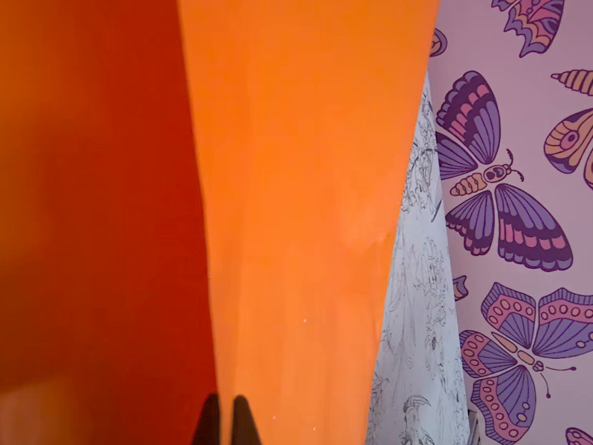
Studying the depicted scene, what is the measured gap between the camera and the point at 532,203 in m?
0.668

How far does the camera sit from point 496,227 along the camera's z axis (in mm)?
694

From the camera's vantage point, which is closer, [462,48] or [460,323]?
[462,48]

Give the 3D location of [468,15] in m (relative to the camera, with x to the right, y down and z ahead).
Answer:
(0.283, -0.330, 0.677)

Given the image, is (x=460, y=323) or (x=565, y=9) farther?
(x=460, y=323)

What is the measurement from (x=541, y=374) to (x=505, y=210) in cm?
25.4

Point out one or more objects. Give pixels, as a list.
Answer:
- bouquet (288, 146)

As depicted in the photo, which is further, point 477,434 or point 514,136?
point 477,434

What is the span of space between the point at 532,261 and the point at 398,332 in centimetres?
38.4

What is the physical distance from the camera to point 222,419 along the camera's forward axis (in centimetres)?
8.1

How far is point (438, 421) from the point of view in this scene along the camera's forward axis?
0.516m

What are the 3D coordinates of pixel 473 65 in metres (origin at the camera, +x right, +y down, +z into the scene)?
(0.290, -0.251, 0.683)

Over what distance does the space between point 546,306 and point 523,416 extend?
18.3 cm

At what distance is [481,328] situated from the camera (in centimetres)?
72.2

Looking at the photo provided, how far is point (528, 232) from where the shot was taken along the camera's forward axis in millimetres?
674

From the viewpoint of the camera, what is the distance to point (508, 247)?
2.262 ft

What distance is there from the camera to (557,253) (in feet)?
2.167

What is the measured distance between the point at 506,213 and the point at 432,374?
0.313 m
